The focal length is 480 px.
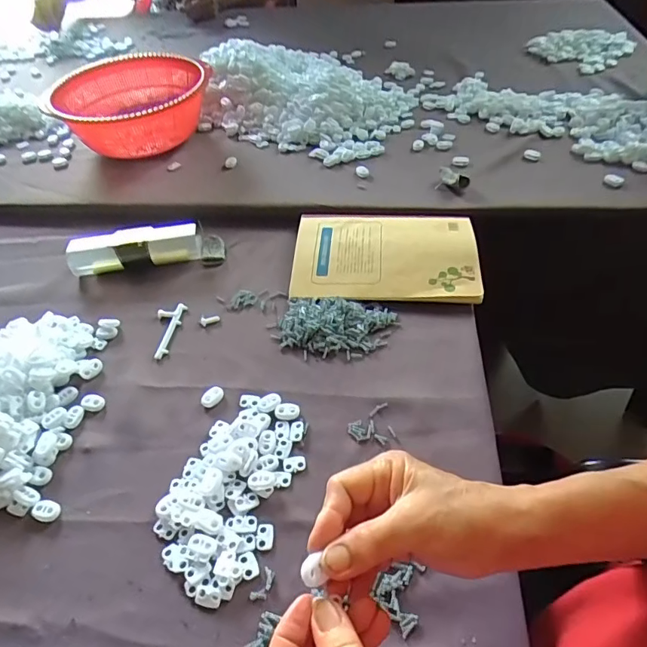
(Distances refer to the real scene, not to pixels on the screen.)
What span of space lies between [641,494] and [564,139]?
599mm

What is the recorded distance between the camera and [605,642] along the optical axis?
0.984 feet

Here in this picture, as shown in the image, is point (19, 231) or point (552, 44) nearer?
point (19, 231)

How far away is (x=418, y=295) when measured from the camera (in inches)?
20.67

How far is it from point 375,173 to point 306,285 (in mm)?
236

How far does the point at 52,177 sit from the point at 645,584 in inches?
33.55

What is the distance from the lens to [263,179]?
2.292ft

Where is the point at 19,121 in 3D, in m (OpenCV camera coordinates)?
(-0.538, -0.359, 0.857)

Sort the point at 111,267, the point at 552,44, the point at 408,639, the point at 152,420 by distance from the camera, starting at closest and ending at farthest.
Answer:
the point at 408,639 → the point at 152,420 → the point at 111,267 → the point at 552,44

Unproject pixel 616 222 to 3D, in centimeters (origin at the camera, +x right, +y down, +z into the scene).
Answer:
(35.8, -12.4, 59.1)

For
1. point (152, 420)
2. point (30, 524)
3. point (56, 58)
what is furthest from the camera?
point (56, 58)

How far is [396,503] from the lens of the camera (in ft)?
0.898

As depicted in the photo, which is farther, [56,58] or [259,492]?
[56,58]

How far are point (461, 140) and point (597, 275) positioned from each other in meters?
0.280

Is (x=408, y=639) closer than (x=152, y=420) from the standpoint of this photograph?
Yes

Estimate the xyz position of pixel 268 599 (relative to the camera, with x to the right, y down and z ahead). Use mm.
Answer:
(-39, 194, 340)

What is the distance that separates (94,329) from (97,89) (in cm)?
55.5

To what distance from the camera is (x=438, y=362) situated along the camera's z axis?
0.476 meters

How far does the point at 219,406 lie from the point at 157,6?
1.618m

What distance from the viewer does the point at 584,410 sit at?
100.6 cm

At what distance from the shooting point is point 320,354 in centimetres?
48.9

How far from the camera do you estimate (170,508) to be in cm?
38.4

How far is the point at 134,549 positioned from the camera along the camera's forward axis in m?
0.371
